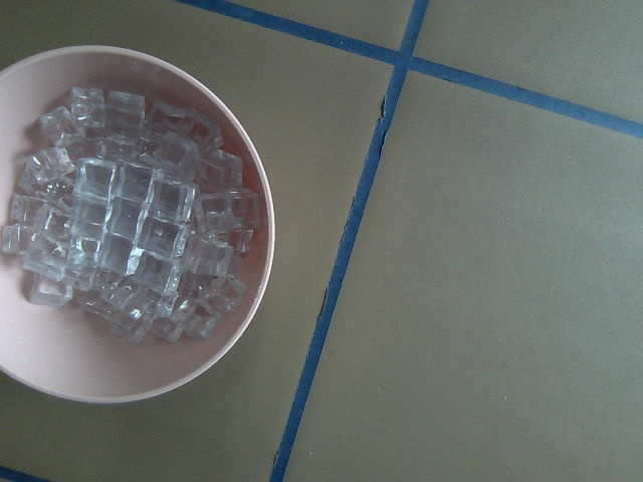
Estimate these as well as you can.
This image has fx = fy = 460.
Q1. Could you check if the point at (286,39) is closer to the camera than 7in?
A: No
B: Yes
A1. A: No

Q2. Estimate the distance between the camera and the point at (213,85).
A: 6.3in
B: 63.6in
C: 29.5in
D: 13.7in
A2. D: 13.7in

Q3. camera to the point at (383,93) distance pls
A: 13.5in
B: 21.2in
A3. A: 13.5in

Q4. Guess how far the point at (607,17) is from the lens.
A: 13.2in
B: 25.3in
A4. A: 13.2in

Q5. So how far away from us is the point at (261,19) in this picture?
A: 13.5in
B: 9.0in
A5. A: 13.5in

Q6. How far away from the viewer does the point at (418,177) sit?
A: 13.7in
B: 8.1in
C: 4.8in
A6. A: 13.7in

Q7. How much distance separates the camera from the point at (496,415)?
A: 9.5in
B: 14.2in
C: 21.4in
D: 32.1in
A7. B: 14.2in

